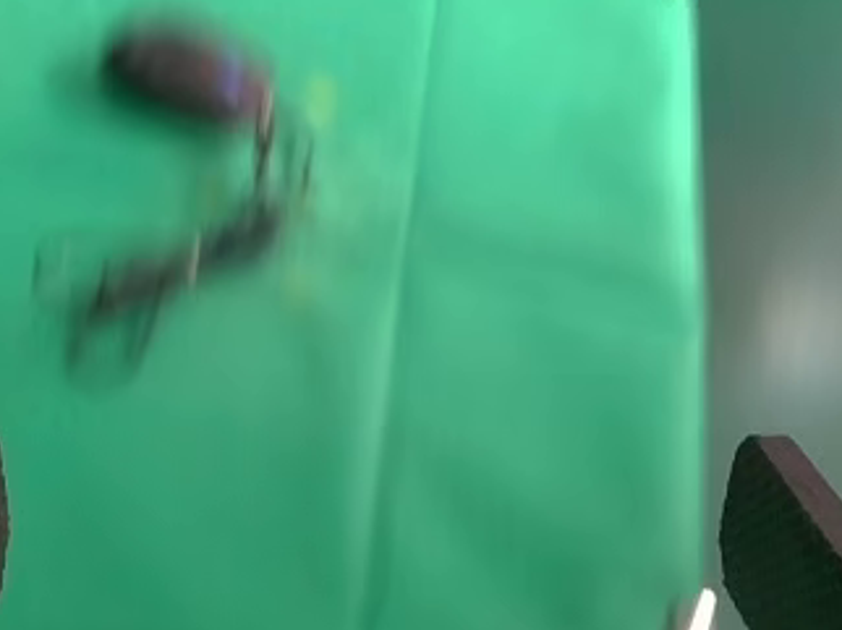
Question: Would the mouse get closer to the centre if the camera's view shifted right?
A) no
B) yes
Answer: A)

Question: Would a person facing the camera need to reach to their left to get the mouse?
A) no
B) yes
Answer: A)

